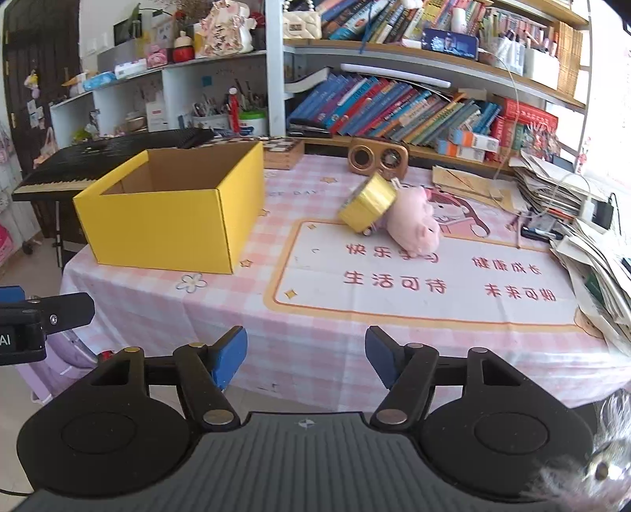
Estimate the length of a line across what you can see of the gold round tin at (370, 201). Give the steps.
True size: about 9.0 cm
Opposite edges: (349, 227), (388, 180)
Size in the image = sqrt((388 - 349)^2 + (227 - 180)^2) = 61 px
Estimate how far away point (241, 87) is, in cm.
93.8
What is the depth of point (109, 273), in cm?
36.8
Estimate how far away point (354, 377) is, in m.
0.337
